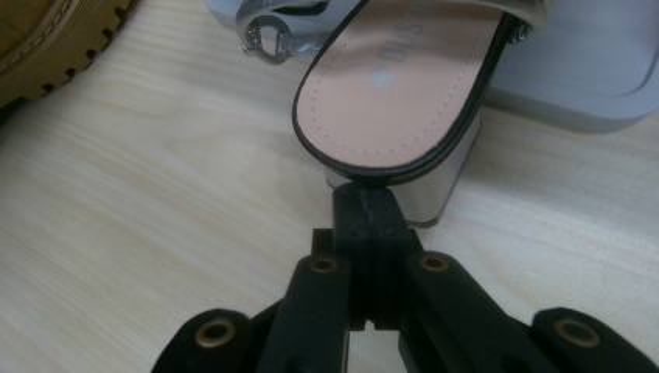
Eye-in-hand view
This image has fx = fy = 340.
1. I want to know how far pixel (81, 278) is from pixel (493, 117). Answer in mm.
Looks like 235mm.
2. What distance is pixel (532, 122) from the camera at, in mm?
About 146mm from the camera.
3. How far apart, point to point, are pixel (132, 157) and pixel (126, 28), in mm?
Around 97mm, point to point.
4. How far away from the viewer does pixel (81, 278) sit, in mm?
Somewhere near 193mm.
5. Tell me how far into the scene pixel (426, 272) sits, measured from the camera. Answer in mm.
Maybe 68mm.
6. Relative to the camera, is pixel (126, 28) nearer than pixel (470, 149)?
no
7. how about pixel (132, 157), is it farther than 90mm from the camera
yes
